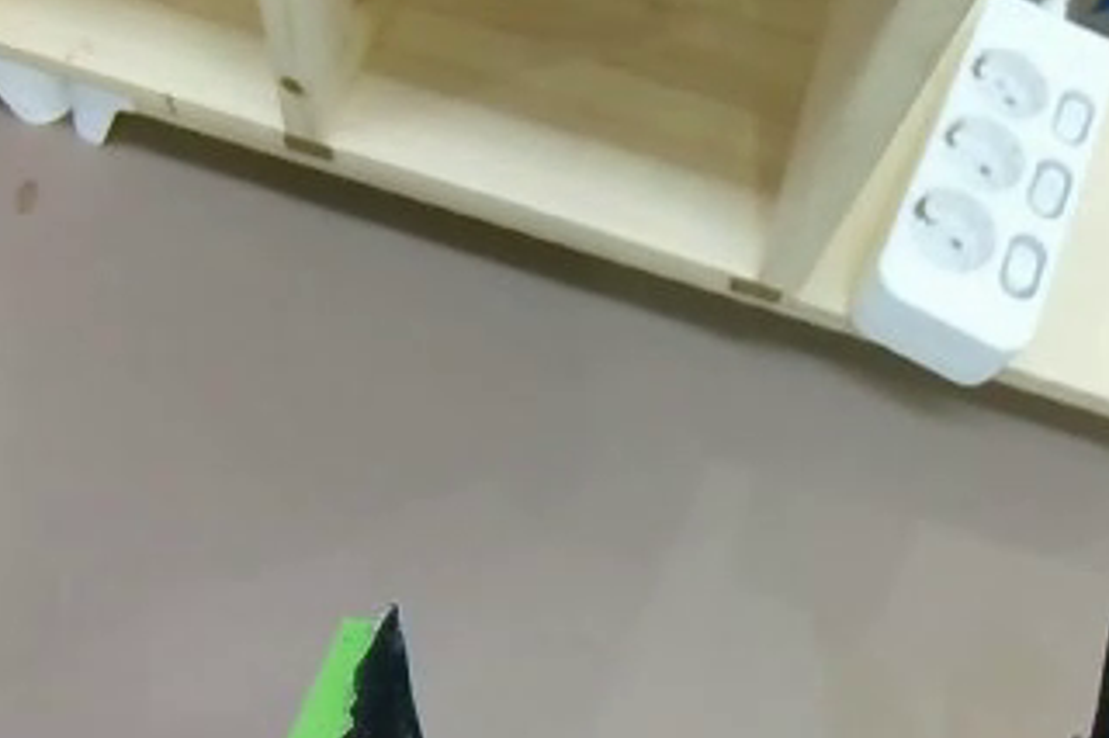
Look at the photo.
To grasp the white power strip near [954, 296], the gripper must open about 69 mm.
